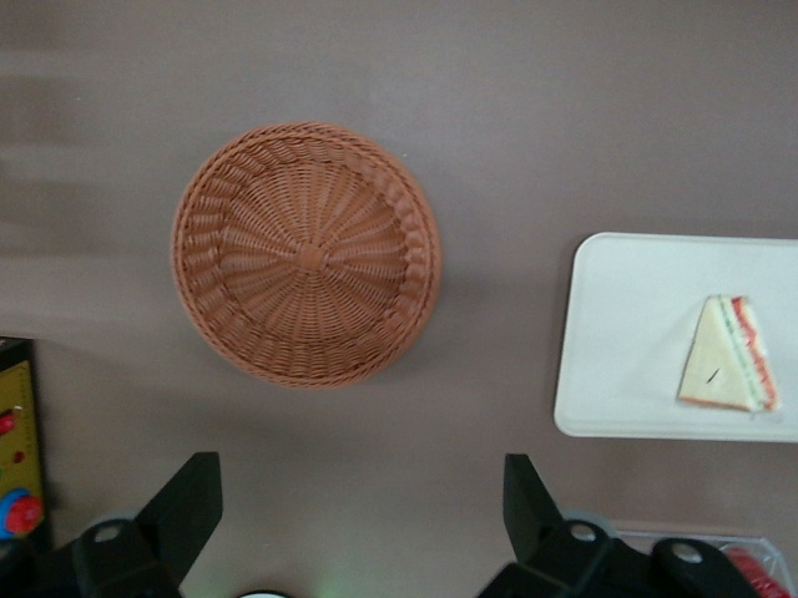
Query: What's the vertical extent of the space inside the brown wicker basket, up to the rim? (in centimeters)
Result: 4.6 centimeters.
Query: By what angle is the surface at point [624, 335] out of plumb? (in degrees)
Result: 90°.
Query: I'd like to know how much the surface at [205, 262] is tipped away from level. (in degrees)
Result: 55°.
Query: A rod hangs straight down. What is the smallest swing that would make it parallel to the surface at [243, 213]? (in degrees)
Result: 84°.
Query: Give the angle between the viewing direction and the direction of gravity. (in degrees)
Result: 13°.
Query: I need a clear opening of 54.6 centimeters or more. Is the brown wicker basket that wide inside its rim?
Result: No.
